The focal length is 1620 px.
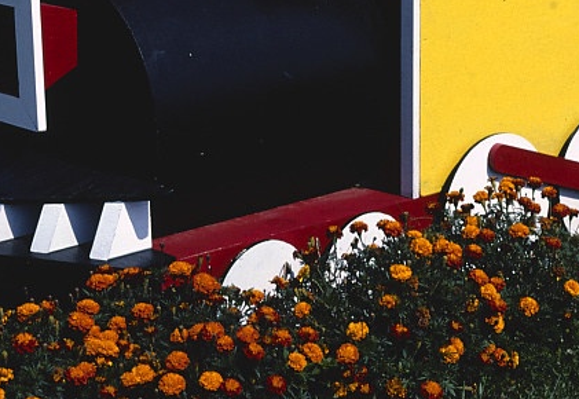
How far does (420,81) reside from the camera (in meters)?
5.03

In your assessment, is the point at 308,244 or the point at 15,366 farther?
the point at 308,244

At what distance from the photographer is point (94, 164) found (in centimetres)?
474

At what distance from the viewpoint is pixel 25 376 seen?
382 centimetres

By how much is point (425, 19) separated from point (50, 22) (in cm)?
118

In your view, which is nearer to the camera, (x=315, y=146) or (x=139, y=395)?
(x=139, y=395)

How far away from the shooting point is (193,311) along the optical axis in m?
4.15

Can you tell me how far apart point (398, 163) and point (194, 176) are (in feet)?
2.59

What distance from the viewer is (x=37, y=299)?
4.79 metres

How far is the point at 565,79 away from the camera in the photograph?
5.53m

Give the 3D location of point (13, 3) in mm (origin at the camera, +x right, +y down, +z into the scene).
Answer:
(-765, -542, 4487)

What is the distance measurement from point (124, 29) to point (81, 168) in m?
0.48

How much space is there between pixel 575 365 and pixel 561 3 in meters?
1.57

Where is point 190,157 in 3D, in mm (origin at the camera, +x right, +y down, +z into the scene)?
(-280, -119, 4608)

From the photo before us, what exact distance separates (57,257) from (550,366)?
55.0 inches

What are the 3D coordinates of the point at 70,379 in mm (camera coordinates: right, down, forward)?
(-492, 403, 3709)

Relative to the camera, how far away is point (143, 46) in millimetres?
4455

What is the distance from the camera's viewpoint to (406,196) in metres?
5.15

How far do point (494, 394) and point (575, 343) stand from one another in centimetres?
35

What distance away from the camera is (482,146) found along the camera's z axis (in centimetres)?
524

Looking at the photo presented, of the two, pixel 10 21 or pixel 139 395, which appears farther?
pixel 10 21
